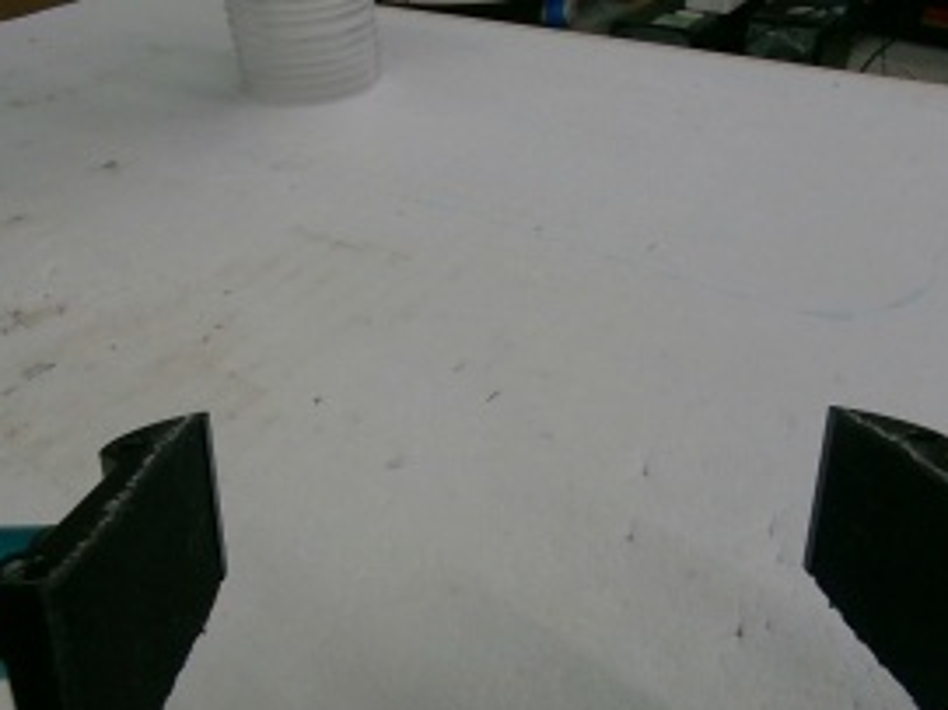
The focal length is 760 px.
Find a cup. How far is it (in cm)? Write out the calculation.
Position in the image: (306, 43)
Edges: (236, 52), (379, 52)
Size in the image = 379 − 236 = 143 px
Actual size ≈ 6.8 cm
Distance from the camera = focal length × actual size / size in the image = 760 × 6.8 / 143 = 36.1 cm
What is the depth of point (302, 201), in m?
0.281
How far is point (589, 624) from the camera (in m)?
0.140
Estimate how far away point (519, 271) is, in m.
0.235
